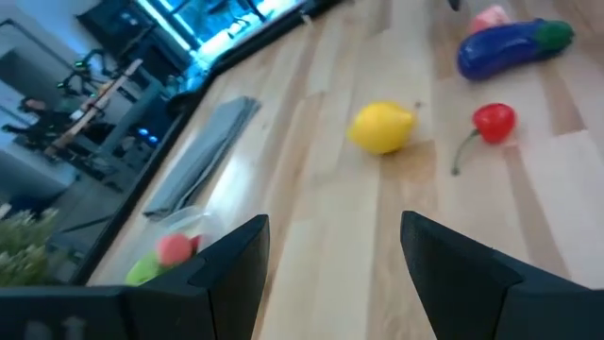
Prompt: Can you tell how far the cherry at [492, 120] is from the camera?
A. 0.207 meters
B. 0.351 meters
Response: A. 0.207 meters

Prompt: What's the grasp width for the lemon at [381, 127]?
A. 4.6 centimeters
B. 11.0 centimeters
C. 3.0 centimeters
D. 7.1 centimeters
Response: A. 4.6 centimeters

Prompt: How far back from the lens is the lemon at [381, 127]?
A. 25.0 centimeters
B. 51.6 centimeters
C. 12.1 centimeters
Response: A. 25.0 centimeters

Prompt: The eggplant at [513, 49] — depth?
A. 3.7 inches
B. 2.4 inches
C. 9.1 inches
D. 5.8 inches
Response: C. 9.1 inches

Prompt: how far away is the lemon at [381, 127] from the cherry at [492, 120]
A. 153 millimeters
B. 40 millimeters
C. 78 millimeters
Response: C. 78 millimeters

